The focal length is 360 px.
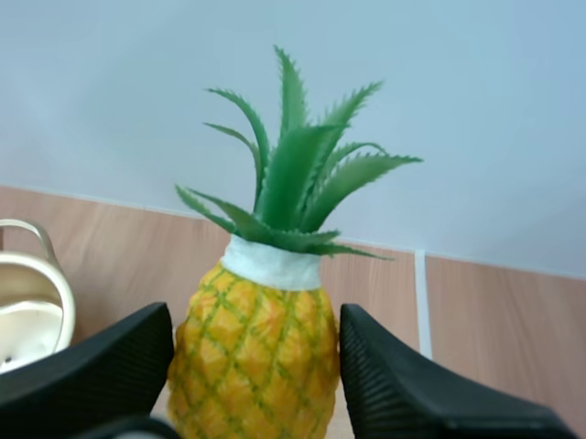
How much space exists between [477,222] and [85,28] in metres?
0.387

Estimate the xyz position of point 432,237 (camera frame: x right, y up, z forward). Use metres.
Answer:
(0.157, -0.016, 0.405)

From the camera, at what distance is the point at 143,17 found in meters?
0.239

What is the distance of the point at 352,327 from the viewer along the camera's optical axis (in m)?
0.105

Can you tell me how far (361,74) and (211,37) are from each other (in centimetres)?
10.7

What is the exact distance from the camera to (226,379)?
100mm

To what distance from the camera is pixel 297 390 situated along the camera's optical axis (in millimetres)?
103

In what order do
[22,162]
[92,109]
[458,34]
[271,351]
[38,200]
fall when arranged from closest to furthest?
[271,351] < [458,34] < [92,109] < [22,162] < [38,200]

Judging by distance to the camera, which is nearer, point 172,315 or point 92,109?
point 92,109

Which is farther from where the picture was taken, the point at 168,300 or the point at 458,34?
the point at 168,300

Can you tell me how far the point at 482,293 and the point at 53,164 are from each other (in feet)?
1.689

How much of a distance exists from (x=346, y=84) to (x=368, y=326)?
0.206 metres

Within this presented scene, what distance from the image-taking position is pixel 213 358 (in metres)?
0.102

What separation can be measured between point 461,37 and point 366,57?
58mm

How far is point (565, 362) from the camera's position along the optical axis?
36.6 cm

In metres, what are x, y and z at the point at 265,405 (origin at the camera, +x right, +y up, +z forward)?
(-0.009, -0.052, 0.100)

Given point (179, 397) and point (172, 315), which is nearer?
point (179, 397)

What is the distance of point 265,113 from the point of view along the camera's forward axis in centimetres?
29.4

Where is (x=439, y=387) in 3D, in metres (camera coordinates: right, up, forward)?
(0.027, -0.031, 0.067)

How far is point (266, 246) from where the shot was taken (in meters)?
0.108

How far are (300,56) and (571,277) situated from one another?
16.56 inches

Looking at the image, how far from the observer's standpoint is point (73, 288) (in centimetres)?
38.2

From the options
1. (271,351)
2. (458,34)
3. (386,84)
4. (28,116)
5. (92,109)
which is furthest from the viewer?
(28,116)
